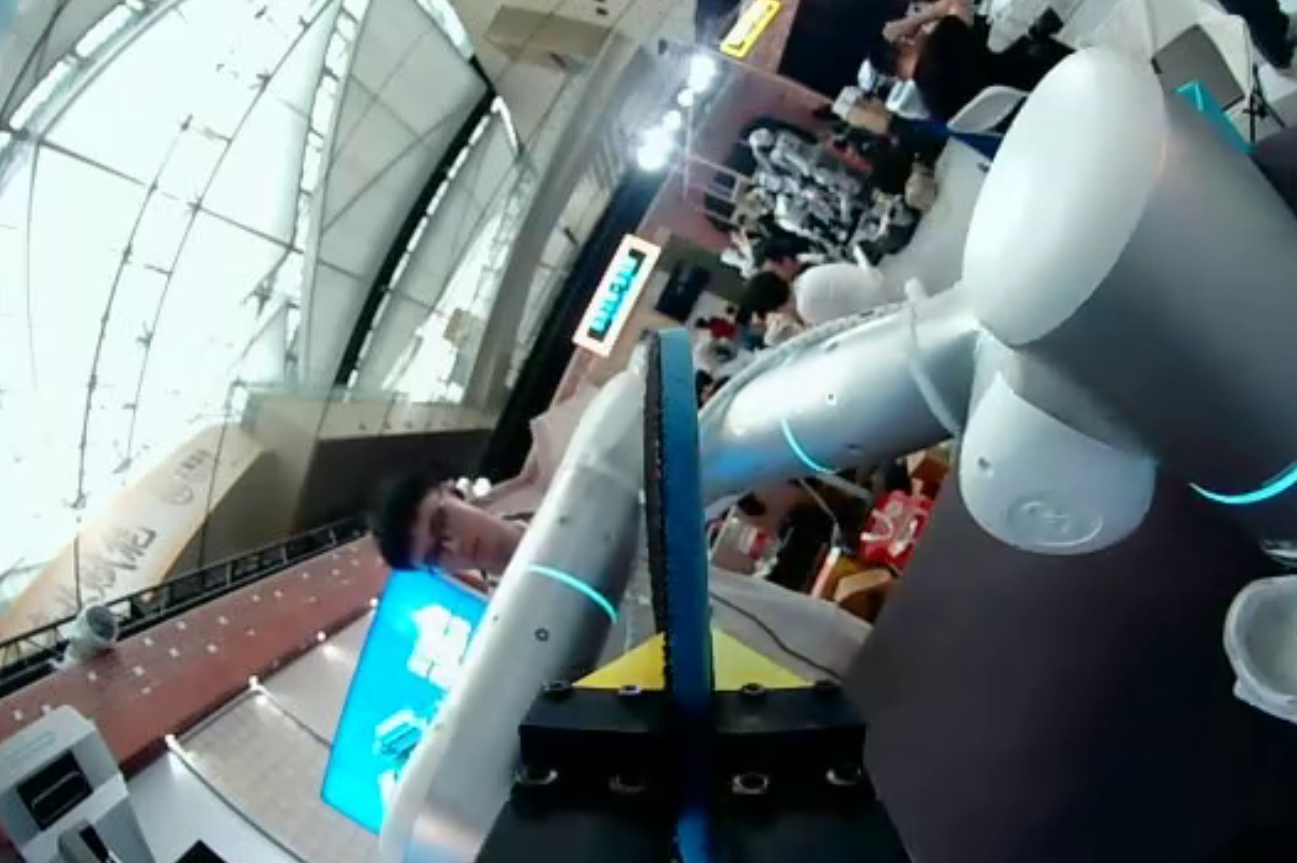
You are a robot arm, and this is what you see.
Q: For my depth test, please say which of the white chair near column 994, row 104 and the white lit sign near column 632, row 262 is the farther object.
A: the white lit sign
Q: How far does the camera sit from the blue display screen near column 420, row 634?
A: 1325 millimetres
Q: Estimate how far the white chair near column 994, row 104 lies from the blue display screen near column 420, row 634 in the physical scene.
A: 2635 millimetres
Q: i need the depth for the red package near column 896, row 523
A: 1834 millimetres
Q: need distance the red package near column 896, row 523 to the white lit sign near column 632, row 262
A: 6338 millimetres
